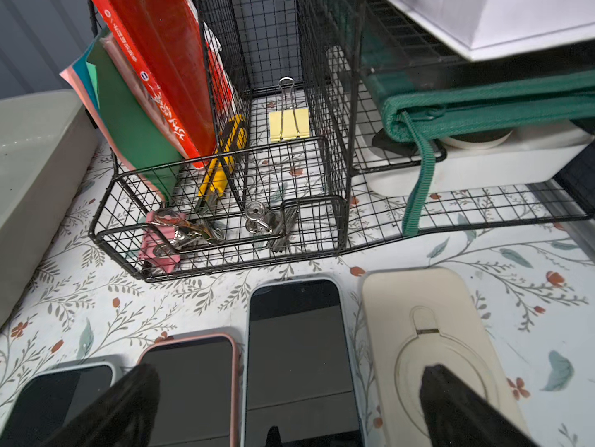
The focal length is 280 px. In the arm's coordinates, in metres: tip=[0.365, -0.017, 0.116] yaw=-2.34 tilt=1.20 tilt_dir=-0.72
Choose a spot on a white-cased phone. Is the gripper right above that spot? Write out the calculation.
White-cased phone: pixel (298, 354)
Spot straight below the gripper: (313, 427)
Offset right in the image: about -0.008 m
Offset up in the image: about 0.040 m
Image right, in the arm's axes = (cos(yaw), sin(yaw)) = (cos(-2.34), sin(-2.34)) = (-0.696, -0.718)
Image up, in the arm's axes = (-sin(yaw), cos(yaw)) = (0.718, -0.696)
Move = offset right * image right + offset up * image up = -0.008 * (-0.696, -0.718) + 0.040 * (0.718, -0.696) = (0.034, -0.022) m
New position = tip + move = (0.365, -0.017) + (0.034, -0.022) = (0.399, -0.039) m
Distance to move = sqrt(0.034^2 + (-0.022)^2) = 0.040 m
Lined up (within 0.02 m)? 0.040 >= 0.02, so no
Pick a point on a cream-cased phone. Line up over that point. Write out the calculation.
Cream-cased phone: pixel (414, 320)
Spot straight below the gripper: (313, 427)
Offset right in the image: about 0.077 m
Offset up in the image: about 0.060 m
Image right, in the arm's axes = (cos(yaw), sin(yaw)) = (cos(-2.34), sin(-2.34)) = (-0.696, -0.718)
Image up, in the arm's axes = (-sin(yaw), cos(yaw)) = (0.718, -0.696)
Move = offset right * image right + offset up * image up = 0.077 * (-0.696, -0.718) + 0.060 * (0.718, -0.696) = (-0.011, -0.097) m
New position = tip + move = (0.365, -0.017) + (-0.011, -0.097) = (0.354, -0.114) m
Distance to move = sqrt((-0.011)^2 + (-0.097)^2) = 0.098 m
Lined up already (within 0.02 m)? 0.098 >= 0.02, so no
